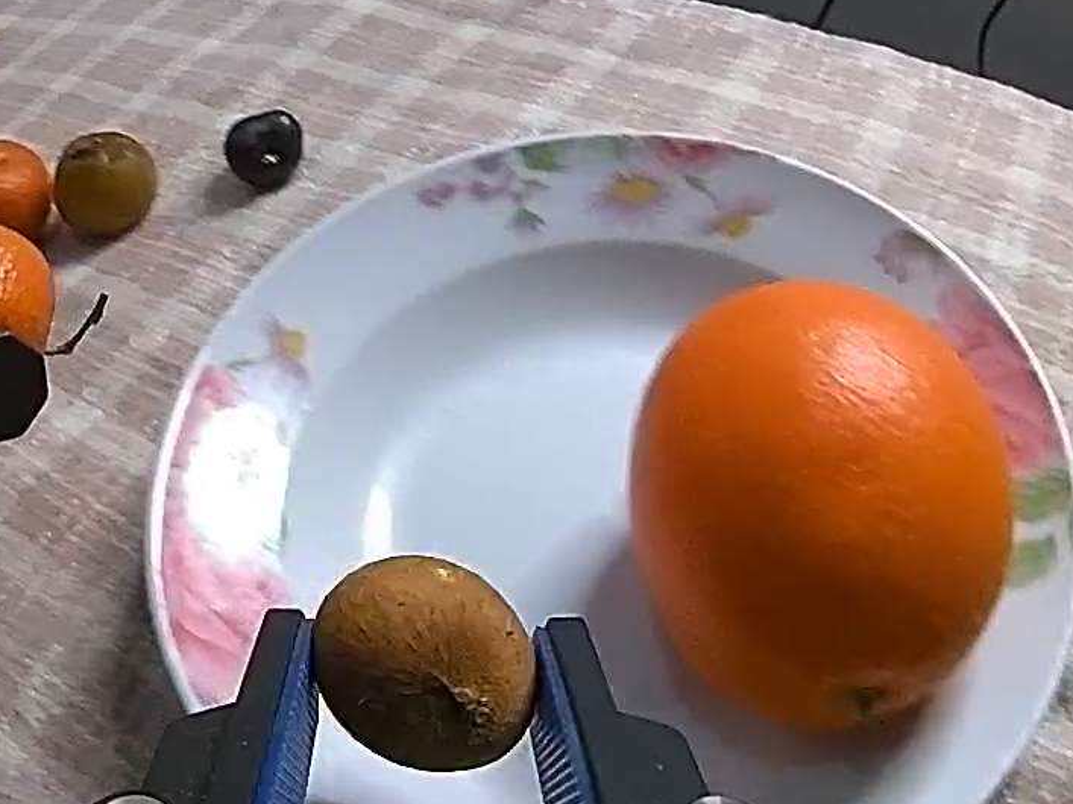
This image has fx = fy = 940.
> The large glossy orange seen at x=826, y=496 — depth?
11.9 cm
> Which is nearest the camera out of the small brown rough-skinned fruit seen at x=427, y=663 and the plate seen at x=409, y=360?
the small brown rough-skinned fruit
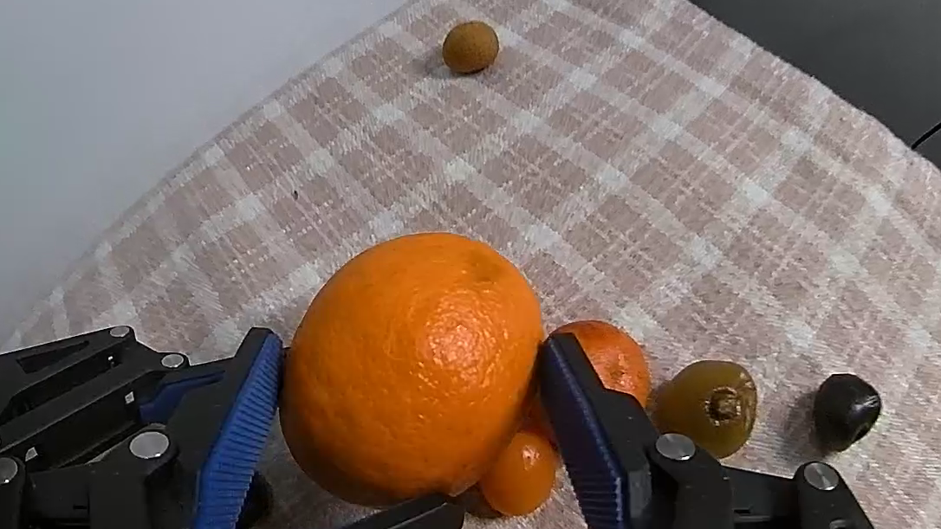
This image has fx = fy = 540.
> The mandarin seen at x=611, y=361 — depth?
13.8 cm
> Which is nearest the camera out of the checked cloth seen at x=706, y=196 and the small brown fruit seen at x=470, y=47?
the checked cloth
